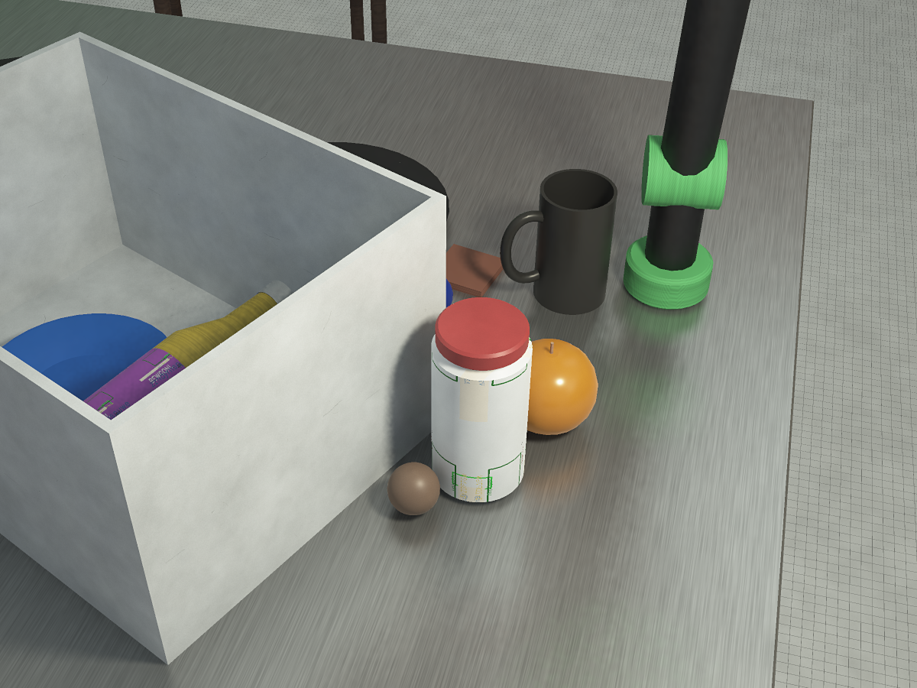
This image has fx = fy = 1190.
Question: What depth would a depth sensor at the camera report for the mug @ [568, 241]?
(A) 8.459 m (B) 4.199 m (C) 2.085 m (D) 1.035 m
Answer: D

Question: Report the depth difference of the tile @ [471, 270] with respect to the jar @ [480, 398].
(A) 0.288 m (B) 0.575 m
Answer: A

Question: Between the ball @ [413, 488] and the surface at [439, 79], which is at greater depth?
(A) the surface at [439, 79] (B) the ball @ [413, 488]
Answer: A

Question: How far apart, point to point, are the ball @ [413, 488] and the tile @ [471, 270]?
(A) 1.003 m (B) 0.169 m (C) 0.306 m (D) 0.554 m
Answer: C

